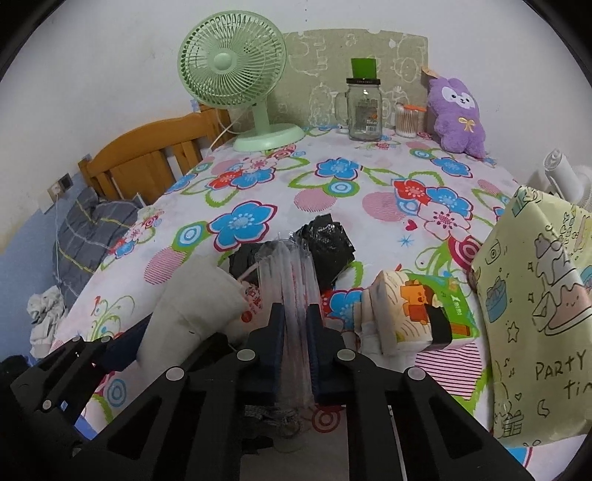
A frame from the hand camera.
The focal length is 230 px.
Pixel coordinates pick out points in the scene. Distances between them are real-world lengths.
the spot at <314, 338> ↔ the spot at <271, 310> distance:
2.9 cm
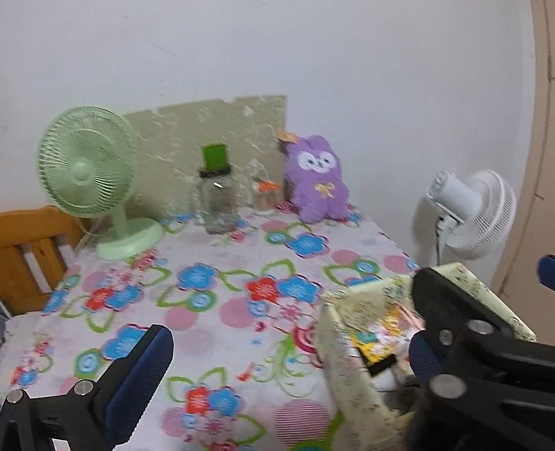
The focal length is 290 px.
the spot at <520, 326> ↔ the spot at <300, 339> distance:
27.1 cm
